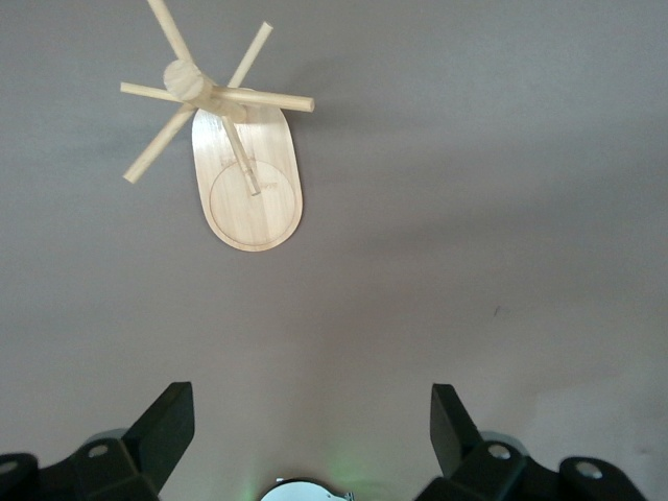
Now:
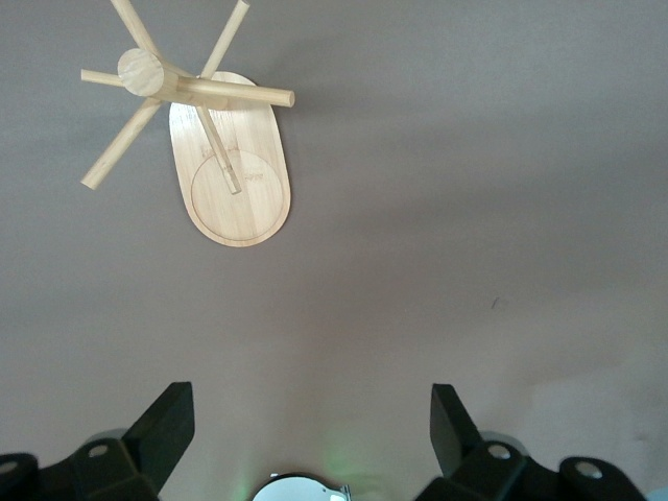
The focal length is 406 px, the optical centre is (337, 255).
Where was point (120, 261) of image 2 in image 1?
[140, 263]
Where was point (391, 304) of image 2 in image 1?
[397, 310]
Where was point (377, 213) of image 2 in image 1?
[383, 222]
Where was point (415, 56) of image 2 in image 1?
[420, 76]
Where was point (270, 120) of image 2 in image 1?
[285, 133]
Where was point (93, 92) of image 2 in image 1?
[123, 105]
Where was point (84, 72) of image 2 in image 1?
[123, 84]
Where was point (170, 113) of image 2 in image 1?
[193, 125]
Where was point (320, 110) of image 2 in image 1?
[332, 124]
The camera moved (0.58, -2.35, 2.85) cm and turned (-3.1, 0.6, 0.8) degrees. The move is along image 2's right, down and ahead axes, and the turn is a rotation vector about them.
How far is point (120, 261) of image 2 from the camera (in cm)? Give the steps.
In image 1: (140, 263)
Lens distortion: small
Corrected for the turn = (140, 263) rotated by (3.1, -0.6, -0.8) degrees = (135, 244)
Parallax in y = 244 − 261 = -17 px
Pixels from centre = 244 − 255 = -11 px
Depth = (focal length × move down − pixels from centre × move ahead) ÷ parallax = (406 × (-2.35) − (-11) × 2.85) ÷ (-17) = (-954.1 − (-31.35)) ÷ (-17) = -922.75 ÷ (-17) = 54.3 cm
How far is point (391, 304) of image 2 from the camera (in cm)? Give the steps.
In image 1: (397, 310)
Lens distortion: small
Corrected for the turn = (397, 310) rotated by (3.1, -0.6, -0.8) degrees = (393, 287)
Parallax in y = 287 − 304 = -17 px
Pixels from centre = 287 − 255 = 32 px
Depth = (focal length × move down − pixels from centre × move ahead) ÷ parallax = (406 × (-2.35) − 32 × 2.85) ÷ (-17) = (-954.1 − 91.2) ÷ (-17) = -1045.3 ÷ (-17) = 61.5 cm
